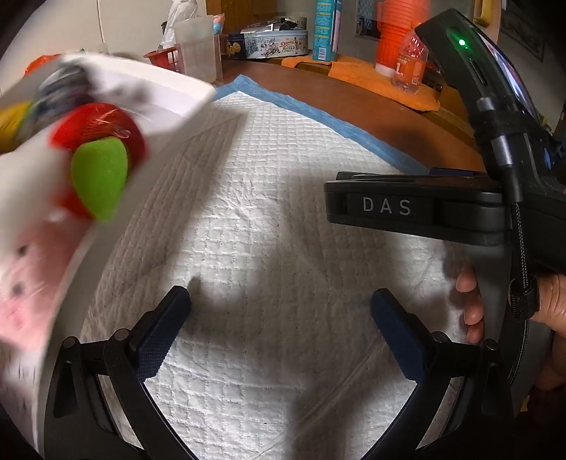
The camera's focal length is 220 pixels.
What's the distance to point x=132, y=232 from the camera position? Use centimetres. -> The depth is 13.6 centimetres.
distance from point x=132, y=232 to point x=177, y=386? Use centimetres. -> I get 11.1 centimetres.
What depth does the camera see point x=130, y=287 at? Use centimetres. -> Looks like 11.1 centimetres.
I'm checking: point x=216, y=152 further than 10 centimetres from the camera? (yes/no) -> Yes.
